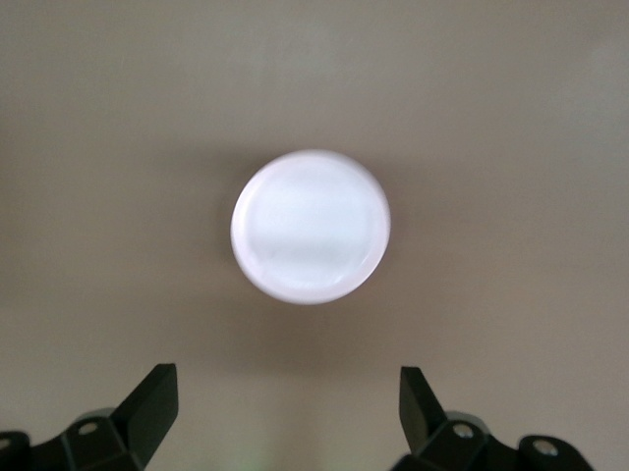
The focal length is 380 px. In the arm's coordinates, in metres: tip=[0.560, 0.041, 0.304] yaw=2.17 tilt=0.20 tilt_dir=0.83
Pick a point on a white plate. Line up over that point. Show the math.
White plate: pixel (311, 221)
Where the gripper would land: (293, 208)
Offset right in the image ≈ 0.021 m
Offset up in the image ≈ -0.017 m
Image right, in the arm's axes = (cos(yaw), sin(yaw)) = (cos(2.17), sin(2.17)) = (-0.564, 0.826)
Image up, in the arm's axes = (-sin(yaw), cos(yaw)) = (-0.826, -0.564)
Move = offset right × image right + offset up × image up = 0.021 × (-0.564, 0.826) + (-0.017) × (-0.826, -0.564) = (0.002, 0.027) m
Goal = tip + move = (0.560, 0.041) + (0.002, 0.027) = (0.562, 0.068) m
Distance to move = √(0.002² + 0.027²) = 0.027 m
Lined up already (within 0.02 m)? 0.027 ≥ 0.02, so no
